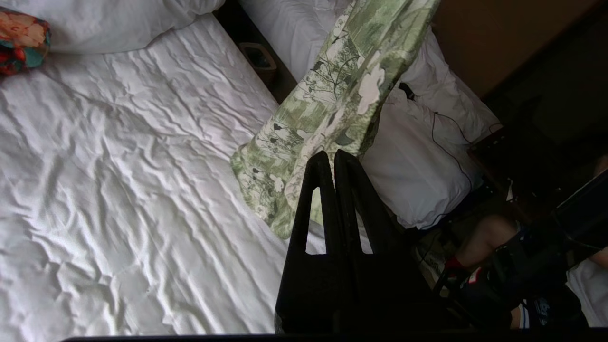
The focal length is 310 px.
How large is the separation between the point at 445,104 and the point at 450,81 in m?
0.15

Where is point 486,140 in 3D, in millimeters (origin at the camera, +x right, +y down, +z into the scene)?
(771, -146, 1286)

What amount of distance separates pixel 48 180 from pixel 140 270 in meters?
0.27

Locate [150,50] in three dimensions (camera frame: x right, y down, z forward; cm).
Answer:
(-48.2, -39.3, 95.9)

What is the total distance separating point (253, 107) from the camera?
101.8 centimetres

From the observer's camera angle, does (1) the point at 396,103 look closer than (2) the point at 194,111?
No

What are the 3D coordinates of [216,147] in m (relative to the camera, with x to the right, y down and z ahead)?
(-0.245, -0.078, 0.861)

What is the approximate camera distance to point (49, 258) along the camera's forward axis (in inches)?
22.16

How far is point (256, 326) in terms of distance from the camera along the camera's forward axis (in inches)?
25.53

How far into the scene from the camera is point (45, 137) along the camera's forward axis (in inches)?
26.64

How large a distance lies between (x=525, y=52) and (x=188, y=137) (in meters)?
2.60

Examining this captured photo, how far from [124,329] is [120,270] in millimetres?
113

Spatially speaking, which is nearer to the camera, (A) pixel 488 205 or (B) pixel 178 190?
(B) pixel 178 190

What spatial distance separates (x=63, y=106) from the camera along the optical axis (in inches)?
28.84

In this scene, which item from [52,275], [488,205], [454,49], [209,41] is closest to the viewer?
[52,275]

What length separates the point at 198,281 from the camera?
647 mm

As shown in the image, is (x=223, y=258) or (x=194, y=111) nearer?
(x=223, y=258)

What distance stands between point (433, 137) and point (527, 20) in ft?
5.07

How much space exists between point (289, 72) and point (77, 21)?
1148 millimetres

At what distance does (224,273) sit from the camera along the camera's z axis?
0.68 metres

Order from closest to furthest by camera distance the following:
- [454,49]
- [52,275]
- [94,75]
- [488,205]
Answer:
[52,275]
[94,75]
[488,205]
[454,49]

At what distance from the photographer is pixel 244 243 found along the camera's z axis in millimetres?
739

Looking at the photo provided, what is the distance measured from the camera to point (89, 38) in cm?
81.3
